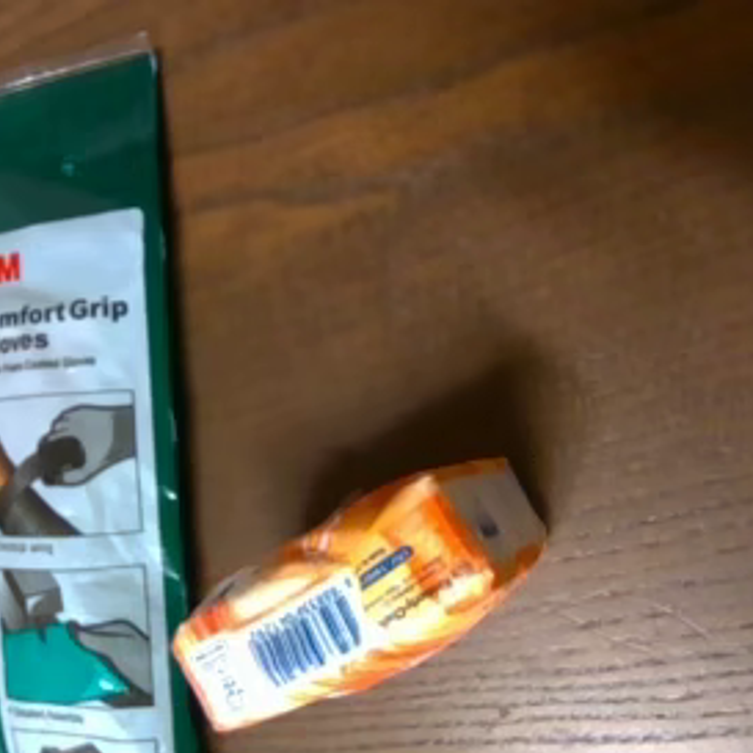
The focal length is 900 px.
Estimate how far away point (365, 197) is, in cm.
21.7
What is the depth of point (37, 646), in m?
0.26
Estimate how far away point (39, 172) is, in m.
0.25
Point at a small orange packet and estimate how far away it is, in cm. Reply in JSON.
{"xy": [384, 583], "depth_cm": 17.1}
